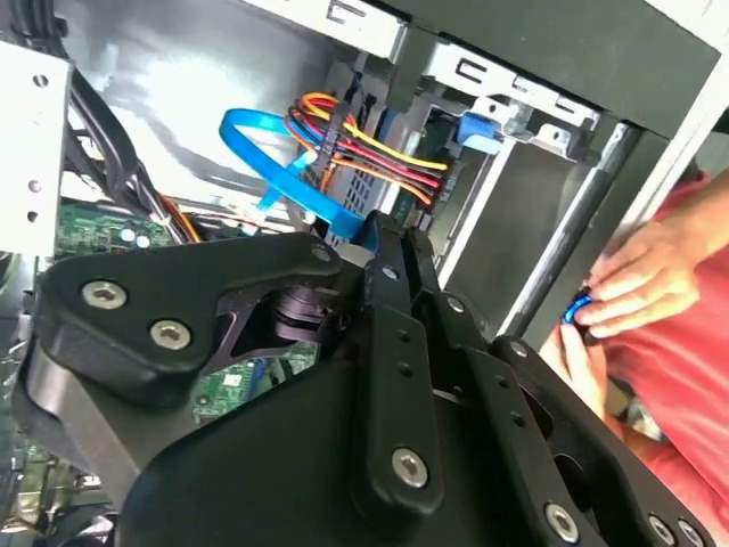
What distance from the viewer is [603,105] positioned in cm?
17.2

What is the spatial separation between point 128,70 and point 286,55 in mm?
95

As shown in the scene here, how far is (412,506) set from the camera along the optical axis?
0.058m

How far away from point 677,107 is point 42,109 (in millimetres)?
228

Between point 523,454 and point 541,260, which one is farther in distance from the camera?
point 541,260

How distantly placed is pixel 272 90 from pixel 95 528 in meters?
0.343

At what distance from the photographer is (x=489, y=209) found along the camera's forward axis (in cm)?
28.0

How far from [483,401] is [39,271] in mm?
306

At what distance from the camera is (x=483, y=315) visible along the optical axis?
25.9 centimetres

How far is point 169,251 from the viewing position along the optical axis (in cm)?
8.5

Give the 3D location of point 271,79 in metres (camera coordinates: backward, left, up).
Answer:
(-0.292, 0.059, 0.125)

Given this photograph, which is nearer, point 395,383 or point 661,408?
point 395,383

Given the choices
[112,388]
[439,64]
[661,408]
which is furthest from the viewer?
[661,408]

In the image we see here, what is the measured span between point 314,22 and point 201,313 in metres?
0.097

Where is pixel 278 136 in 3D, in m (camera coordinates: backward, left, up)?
(-0.311, 0.058, 0.093)

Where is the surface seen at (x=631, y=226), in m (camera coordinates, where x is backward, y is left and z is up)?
(-0.480, -0.288, 0.048)

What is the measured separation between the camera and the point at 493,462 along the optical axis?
75mm

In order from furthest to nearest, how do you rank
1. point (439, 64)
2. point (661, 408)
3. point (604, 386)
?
1. point (661, 408)
2. point (604, 386)
3. point (439, 64)

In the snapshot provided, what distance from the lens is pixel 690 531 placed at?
0.254ft

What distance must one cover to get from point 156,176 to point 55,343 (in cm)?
26.2

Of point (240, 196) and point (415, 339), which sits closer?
point (415, 339)

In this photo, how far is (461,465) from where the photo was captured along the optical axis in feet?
0.248

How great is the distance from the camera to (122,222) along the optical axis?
0.291 m
